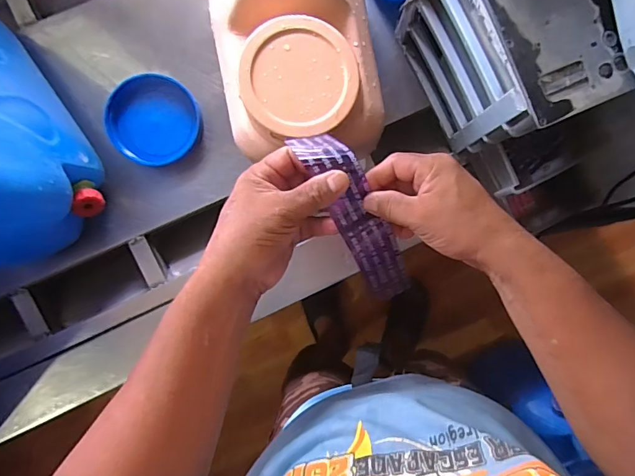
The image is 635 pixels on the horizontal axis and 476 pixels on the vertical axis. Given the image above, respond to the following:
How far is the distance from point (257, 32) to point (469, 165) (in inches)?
15.23

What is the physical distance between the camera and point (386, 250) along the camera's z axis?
368mm

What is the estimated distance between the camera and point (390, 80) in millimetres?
646

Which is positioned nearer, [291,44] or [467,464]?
[467,464]

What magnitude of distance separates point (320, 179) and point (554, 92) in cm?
24.1

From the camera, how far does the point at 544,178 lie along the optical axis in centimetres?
51.0

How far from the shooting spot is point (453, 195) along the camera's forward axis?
304mm

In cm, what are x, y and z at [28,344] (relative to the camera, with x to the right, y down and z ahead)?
(-40.5, 15.2, 67.7)

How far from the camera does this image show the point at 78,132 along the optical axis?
0.616 meters

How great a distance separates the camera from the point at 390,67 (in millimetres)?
641

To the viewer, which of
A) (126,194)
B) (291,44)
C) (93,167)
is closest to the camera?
(291,44)

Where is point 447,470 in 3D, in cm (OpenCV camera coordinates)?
(8.7, 15.4, 27.8)

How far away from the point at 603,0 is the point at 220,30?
1.215 feet

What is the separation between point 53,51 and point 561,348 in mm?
772

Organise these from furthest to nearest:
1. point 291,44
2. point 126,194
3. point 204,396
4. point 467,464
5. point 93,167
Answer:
point 126,194
point 93,167
point 291,44
point 204,396
point 467,464

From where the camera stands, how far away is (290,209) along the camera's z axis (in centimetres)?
31.5

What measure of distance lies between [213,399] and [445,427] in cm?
16.7

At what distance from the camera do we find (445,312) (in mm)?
1220

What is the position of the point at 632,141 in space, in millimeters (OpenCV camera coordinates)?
(355, -109, 444)

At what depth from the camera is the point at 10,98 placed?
20.40 inches

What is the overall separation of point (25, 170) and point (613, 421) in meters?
0.555

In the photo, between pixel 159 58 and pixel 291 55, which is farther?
pixel 159 58

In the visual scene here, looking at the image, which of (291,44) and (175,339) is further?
(291,44)
